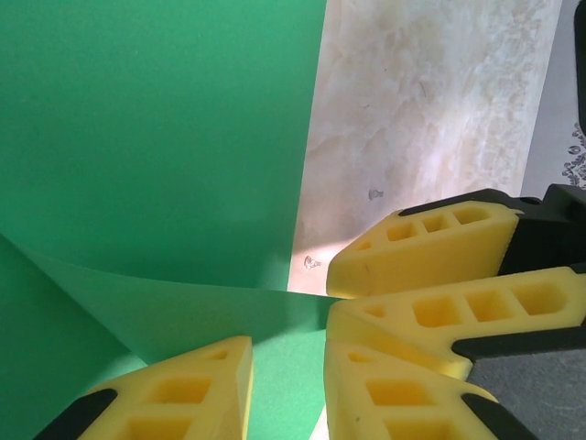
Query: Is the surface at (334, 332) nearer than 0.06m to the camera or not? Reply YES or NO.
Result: NO
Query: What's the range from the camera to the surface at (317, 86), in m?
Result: 0.126
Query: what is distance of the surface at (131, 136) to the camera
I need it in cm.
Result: 8.1
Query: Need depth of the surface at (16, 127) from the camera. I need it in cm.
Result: 6.5
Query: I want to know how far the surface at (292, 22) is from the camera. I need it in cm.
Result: 11.1
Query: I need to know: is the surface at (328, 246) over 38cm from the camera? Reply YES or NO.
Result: NO
